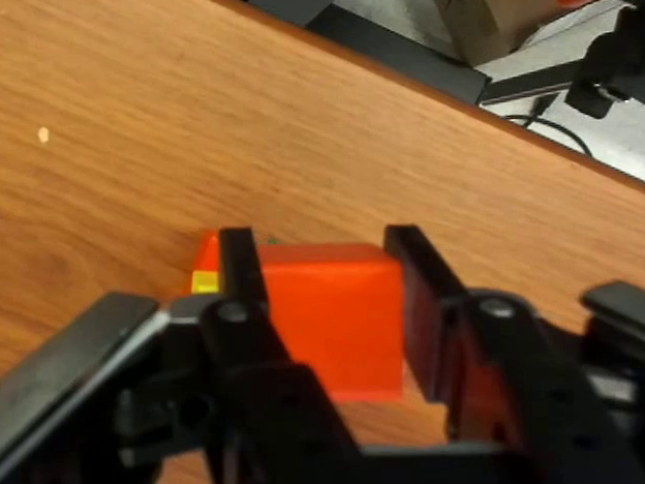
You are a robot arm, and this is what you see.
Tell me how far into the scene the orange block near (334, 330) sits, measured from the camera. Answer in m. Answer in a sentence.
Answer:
It's about 0.169m away.
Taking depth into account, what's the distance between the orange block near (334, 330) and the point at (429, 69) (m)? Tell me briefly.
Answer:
Approximately 0.922m.
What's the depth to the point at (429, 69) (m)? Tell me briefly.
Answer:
Maybe 1.045m.
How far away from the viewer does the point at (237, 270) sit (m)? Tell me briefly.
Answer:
Maybe 0.145m.
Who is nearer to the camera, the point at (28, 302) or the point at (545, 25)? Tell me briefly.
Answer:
Closer: the point at (28, 302)
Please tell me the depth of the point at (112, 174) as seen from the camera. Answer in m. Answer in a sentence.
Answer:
It's roughly 0.291m from the lens.
